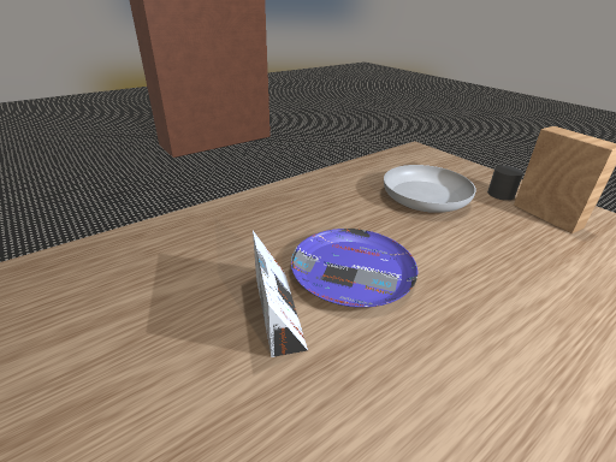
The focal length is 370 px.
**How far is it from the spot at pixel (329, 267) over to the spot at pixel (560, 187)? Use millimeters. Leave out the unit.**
343

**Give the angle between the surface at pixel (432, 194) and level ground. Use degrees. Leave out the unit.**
0

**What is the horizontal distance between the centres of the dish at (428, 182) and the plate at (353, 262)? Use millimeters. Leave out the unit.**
230

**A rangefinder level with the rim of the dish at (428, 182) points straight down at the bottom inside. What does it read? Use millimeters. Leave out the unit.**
23

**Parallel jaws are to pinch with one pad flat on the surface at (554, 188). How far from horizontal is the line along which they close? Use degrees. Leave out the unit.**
0

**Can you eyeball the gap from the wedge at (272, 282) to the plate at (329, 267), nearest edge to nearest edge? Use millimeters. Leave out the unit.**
11

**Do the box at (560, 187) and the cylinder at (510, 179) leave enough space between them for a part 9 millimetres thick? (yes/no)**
Yes.

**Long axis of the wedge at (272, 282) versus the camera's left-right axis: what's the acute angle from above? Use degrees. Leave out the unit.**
76

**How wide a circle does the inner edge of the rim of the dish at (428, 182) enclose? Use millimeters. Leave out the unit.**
134

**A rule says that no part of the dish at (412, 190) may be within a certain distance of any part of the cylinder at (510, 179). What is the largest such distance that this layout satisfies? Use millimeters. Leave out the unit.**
40

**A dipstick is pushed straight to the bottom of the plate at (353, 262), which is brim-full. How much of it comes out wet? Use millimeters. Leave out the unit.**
10

